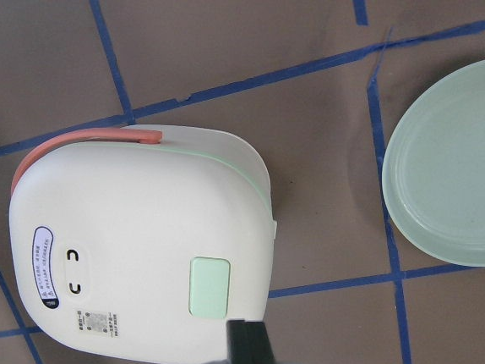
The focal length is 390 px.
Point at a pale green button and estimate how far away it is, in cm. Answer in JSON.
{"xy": [209, 273], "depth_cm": 25.2}
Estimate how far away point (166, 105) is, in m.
0.409
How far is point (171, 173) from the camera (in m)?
0.244
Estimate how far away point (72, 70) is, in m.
0.411
